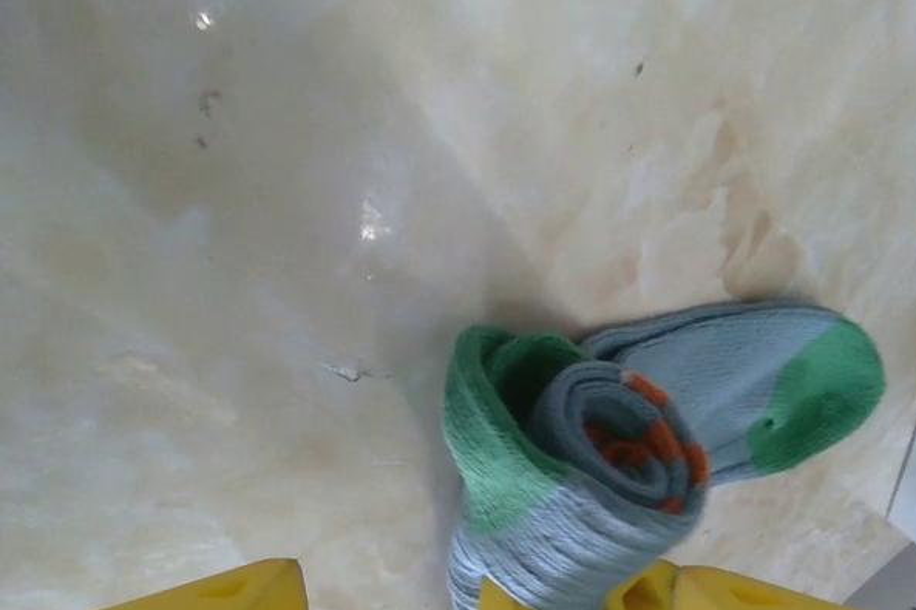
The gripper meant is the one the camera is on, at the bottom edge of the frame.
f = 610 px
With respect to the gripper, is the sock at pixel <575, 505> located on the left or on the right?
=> Right!
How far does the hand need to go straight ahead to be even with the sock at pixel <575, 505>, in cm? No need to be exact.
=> 2 centimeters forward.
